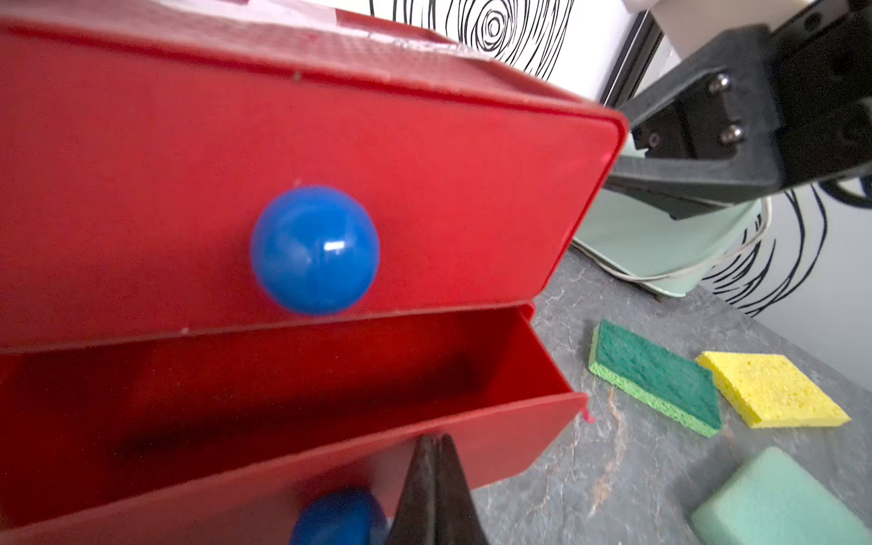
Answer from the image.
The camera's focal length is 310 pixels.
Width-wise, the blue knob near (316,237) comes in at 1.1 in.
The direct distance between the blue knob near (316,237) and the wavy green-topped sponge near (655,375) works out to 13.9 in.
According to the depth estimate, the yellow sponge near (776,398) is 12.4 in from the camera.
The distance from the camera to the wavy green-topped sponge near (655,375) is 11.8 in.
